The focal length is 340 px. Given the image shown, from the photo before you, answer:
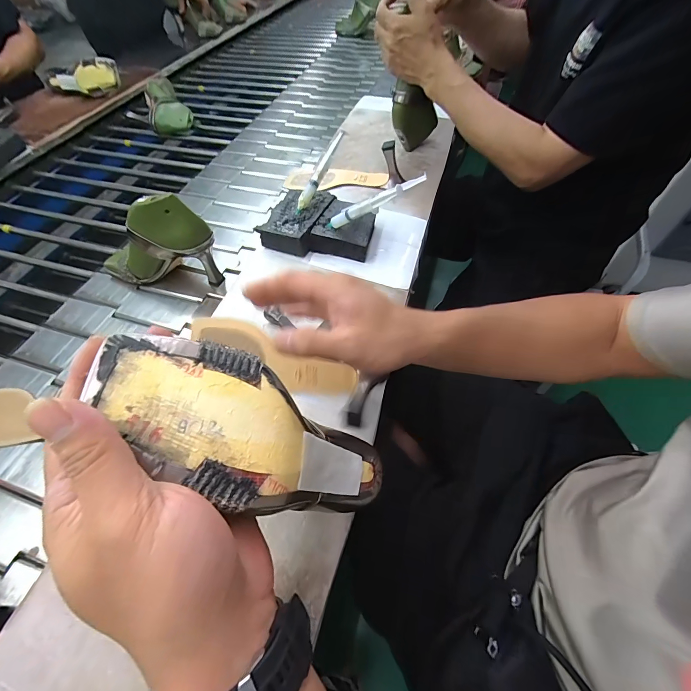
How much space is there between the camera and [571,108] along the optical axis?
487 millimetres

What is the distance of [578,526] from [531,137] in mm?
543

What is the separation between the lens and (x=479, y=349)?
1.003 feet

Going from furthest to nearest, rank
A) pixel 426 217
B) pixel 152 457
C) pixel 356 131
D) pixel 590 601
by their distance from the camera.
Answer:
pixel 356 131, pixel 426 217, pixel 590 601, pixel 152 457

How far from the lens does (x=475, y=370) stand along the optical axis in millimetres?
341

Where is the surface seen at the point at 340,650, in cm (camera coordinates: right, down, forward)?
(-1.2, 75.2, 83.6)

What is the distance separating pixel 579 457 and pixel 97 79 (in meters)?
1.404

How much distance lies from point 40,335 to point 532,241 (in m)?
0.980

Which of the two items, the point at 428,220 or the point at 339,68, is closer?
the point at 428,220

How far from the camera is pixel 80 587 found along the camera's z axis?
0.413 feet

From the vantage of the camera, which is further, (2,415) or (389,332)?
(2,415)

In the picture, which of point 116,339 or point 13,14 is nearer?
point 116,339

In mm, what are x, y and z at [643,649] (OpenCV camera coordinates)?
(176, 180, 200)

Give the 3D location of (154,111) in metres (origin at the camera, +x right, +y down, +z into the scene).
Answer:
(-0.497, -0.611, 0.885)

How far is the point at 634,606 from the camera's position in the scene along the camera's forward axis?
0.805 feet

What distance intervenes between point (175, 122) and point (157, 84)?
0.620 feet

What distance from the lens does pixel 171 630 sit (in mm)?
126

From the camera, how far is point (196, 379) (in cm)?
18.0

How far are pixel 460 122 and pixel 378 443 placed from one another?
0.560 m

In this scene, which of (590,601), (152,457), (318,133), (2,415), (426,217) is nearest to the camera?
(152,457)

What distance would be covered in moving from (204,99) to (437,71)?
85.4 cm

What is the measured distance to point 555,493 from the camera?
14.59 inches

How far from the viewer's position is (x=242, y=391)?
0.188 metres
